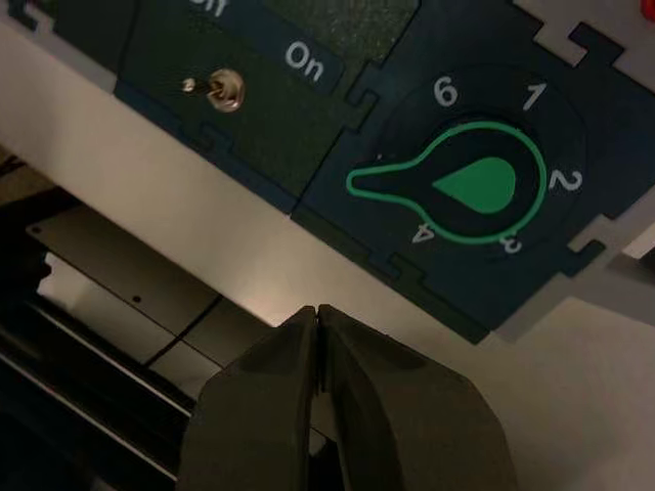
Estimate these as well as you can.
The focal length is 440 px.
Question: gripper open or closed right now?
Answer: closed, or very nearly

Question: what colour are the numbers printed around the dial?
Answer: white or light grey

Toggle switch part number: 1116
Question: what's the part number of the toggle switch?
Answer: 1116

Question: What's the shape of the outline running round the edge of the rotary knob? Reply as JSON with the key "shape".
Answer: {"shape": "teardrop"}

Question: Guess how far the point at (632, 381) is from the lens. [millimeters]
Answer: ~279 mm

